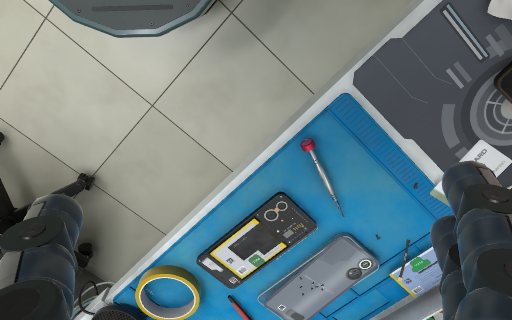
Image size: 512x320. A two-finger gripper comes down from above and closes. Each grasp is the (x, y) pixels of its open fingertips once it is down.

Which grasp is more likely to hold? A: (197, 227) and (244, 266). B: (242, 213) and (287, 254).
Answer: B

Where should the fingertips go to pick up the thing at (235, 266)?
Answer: [[230, 223], [276, 262]]

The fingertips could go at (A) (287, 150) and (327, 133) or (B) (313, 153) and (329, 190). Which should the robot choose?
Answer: A

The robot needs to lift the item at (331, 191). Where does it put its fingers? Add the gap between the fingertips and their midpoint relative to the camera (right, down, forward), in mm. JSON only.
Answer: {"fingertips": [[312, 183], [336, 172]], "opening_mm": 32, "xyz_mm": [84, 22, 448]}

